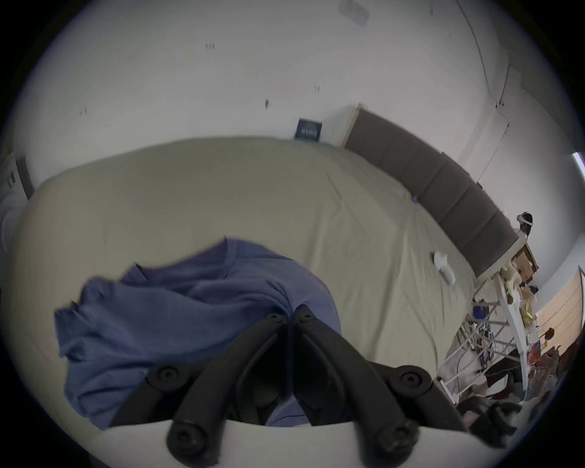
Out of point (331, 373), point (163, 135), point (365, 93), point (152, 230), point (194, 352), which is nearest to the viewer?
point (331, 373)

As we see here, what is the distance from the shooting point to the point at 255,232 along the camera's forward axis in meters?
0.344

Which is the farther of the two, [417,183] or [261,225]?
[417,183]

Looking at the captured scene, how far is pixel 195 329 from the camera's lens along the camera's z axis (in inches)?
6.50

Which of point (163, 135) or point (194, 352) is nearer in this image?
point (194, 352)

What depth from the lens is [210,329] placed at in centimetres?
16.9

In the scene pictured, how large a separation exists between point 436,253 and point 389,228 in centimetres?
20.3

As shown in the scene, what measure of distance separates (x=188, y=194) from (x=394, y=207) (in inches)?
27.34

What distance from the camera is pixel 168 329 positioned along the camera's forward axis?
6.15 inches

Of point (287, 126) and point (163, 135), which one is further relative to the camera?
point (287, 126)

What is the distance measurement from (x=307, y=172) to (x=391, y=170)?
51.8cm

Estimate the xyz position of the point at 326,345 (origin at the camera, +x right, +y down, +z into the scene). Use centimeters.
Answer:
(1.5, 4.9, 6.6)

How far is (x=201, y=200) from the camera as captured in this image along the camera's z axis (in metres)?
0.360

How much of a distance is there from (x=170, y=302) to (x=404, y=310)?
440mm

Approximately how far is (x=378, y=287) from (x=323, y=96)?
3.508 feet

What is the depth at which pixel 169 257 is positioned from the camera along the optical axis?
0.250m

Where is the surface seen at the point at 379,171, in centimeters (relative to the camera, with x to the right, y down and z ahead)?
(45.3, -33.1, 79.7)

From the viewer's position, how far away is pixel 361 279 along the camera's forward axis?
1.111ft

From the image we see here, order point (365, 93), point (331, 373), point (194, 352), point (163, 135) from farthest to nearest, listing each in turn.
point (365, 93) > point (163, 135) > point (194, 352) > point (331, 373)

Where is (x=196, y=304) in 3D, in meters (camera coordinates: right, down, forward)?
(-0.120, 0.087, 0.184)

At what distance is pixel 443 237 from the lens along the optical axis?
555 millimetres

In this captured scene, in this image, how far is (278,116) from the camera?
2.675 ft

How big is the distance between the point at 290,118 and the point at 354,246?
85.8cm
